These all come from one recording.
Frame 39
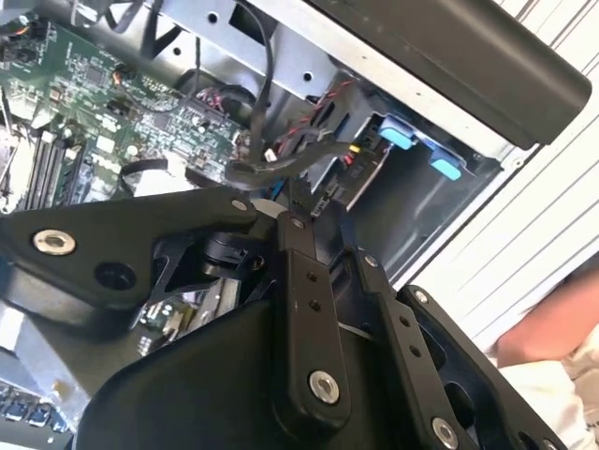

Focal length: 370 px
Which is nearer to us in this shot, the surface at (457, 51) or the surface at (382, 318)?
The surface at (382, 318)
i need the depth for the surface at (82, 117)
Approximately 308 mm
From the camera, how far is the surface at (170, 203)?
Approximately 93 mm
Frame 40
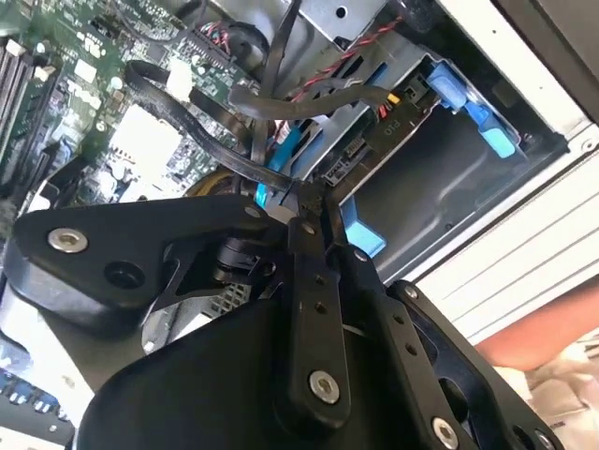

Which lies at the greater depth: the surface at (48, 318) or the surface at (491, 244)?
The surface at (491, 244)
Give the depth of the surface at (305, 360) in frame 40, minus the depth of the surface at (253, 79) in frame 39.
-236 mm
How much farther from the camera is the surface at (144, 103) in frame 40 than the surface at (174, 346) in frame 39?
217 mm
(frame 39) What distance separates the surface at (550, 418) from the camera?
Approximately 557 mm
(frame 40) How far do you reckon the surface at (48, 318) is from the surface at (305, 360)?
Approximately 46 mm
